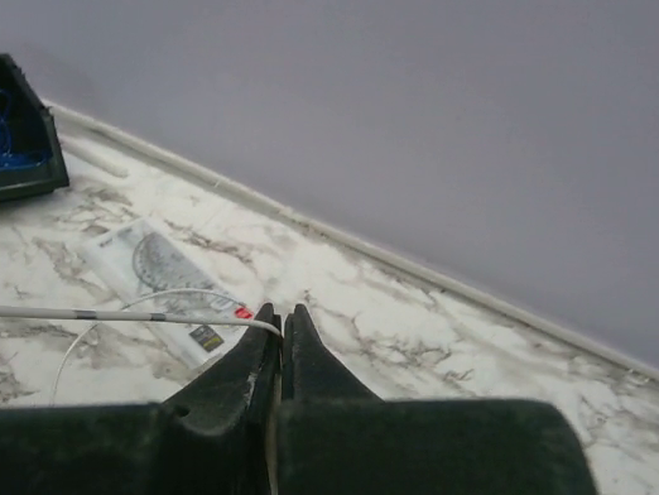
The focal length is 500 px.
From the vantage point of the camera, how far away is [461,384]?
44.7 cm

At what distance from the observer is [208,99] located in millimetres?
542

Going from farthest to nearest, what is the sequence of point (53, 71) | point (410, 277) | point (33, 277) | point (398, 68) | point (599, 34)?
point (53, 71) > point (410, 277) > point (398, 68) > point (33, 277) > point (599, 34)

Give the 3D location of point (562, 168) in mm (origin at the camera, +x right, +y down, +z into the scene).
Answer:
(211, -72, 456)

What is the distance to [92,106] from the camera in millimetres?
607

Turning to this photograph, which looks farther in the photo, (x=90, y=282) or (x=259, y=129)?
(x=259, y=129)

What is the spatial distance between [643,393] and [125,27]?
655mm

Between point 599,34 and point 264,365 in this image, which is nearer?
point 264,365

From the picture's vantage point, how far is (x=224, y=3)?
474 millimetres

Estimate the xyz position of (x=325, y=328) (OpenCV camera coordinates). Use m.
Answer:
(-0.004, 0.075, 0.454)

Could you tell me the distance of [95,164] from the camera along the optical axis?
1.783ft

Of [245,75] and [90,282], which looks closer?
[90,282]

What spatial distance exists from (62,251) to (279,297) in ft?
0.669

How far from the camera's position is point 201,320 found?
0.411 meters

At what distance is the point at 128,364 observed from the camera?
37.7cm

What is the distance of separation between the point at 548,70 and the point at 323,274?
27.2 cm

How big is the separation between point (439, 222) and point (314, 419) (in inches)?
20.22

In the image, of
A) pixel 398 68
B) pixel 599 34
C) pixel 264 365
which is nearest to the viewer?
pixel 264 365

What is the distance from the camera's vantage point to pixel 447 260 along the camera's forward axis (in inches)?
21.87

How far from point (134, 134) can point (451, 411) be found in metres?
0.645

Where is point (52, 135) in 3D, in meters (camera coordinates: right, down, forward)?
(-0.265, -0.107, 0.460)

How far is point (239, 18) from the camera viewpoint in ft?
1.566

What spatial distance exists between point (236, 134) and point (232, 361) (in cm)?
48.9
